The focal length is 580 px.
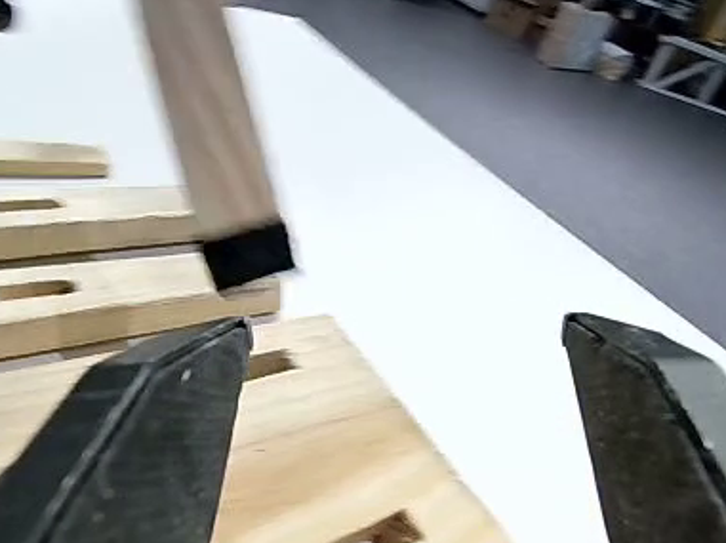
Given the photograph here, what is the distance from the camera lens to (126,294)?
0.855 ft

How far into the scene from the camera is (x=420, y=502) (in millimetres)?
195

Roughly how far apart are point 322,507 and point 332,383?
2.31 inches

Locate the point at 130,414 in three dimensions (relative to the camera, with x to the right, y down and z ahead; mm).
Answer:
(-26, 16, 65)

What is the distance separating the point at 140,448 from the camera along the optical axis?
6.6 centimetres

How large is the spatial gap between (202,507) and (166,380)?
0.075 feet

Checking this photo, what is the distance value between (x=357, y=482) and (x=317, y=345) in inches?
2.86

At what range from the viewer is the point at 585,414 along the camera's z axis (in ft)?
0.292

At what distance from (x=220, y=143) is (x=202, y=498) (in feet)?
0.341

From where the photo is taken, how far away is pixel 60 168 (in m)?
0.363

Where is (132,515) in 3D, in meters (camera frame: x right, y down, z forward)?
(-0.025, 0.027, 0.064)

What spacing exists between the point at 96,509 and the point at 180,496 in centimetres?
1.8

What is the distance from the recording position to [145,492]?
0.066 m

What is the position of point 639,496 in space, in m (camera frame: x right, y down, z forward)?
(0.034, 0.028, 0.069)

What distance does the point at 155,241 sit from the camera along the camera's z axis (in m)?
0.311

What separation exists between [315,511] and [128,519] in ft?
0.423

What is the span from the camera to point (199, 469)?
81 millimetres

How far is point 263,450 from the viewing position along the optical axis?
19.7 centimetres

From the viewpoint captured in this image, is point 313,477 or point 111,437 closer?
point 111,437

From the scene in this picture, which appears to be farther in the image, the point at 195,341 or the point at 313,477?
the point at 313,477
